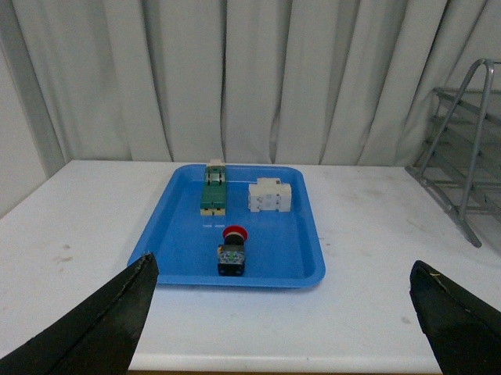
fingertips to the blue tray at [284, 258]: 4.3 cm right / 25.3 cm down / 28.2 cm forward
